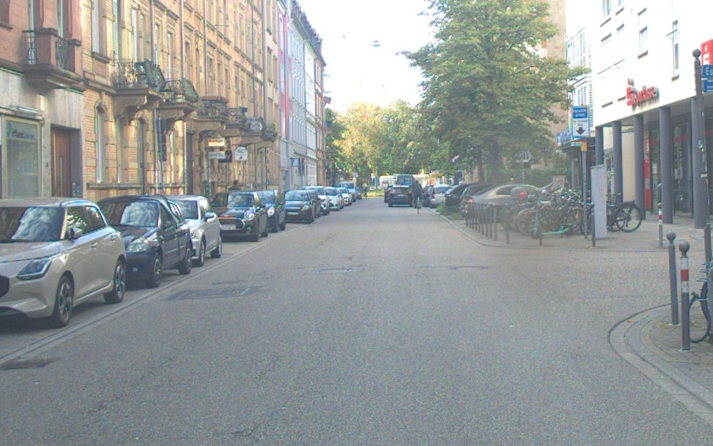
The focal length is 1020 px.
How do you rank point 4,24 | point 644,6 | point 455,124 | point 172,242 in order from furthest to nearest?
point 455,124 > point 644,6 > point 4,24 > point 172,242

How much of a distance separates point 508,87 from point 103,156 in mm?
19577

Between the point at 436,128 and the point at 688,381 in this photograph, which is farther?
the point at 436,128

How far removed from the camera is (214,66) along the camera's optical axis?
50293 mm

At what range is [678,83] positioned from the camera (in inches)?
1045

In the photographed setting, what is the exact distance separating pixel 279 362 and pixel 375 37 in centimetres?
4302

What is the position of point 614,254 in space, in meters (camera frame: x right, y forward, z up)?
(5.36, 20.99, -0.62)

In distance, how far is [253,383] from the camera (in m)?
8.32

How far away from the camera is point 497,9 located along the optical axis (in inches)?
1776

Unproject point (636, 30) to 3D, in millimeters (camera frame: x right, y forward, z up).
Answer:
(8670, 30962, 5655)

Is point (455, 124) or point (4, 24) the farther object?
point (455, 124)

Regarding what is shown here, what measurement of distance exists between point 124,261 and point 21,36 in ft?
36.0

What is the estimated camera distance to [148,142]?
1439 inches

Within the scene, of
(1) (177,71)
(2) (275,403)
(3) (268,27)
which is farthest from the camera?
(3) (268,27)

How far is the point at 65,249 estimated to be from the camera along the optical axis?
12715 millimetres

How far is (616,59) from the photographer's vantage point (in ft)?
112

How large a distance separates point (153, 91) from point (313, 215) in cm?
1563

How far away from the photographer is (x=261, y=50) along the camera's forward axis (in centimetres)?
6838

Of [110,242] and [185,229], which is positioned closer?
[110,242]

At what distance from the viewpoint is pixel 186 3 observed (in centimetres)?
4461

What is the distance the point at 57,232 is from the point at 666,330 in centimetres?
883

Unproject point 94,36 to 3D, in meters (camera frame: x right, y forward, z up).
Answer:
(-7.68, 30.15, 5.20)

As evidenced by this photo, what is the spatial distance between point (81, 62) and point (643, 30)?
53.7ft
